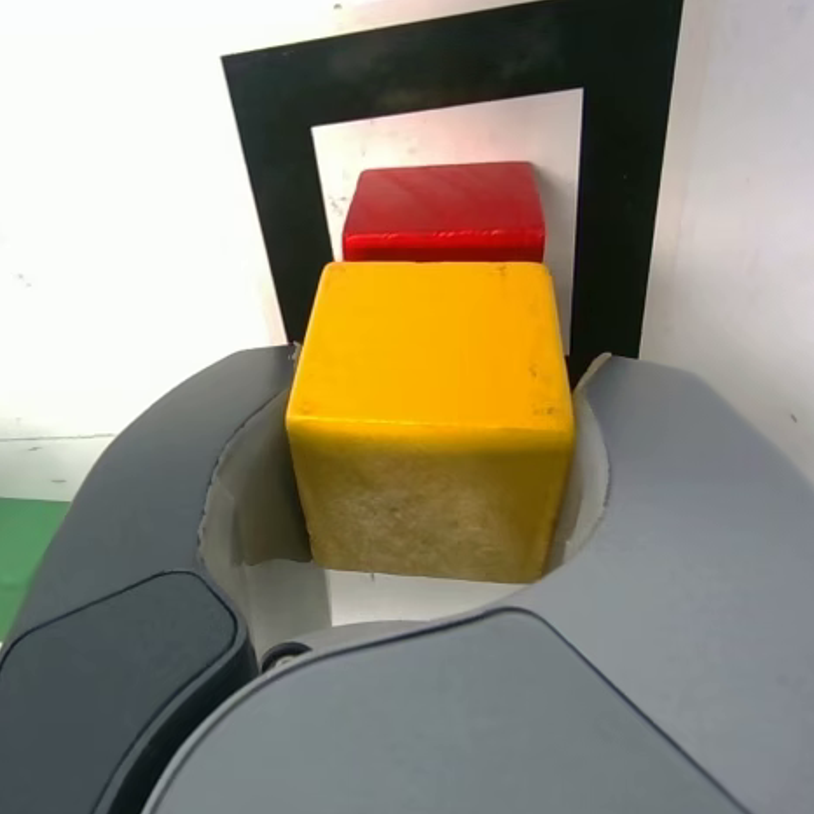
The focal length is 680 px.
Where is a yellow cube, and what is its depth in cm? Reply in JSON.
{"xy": [432, 406], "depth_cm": 9.3}
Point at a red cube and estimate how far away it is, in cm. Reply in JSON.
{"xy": [446, 212], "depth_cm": 14.3}
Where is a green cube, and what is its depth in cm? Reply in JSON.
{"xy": [6, 558], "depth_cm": 24.3}
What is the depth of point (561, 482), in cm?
9.3
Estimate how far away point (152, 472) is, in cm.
9.0
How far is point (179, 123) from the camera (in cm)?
16.7
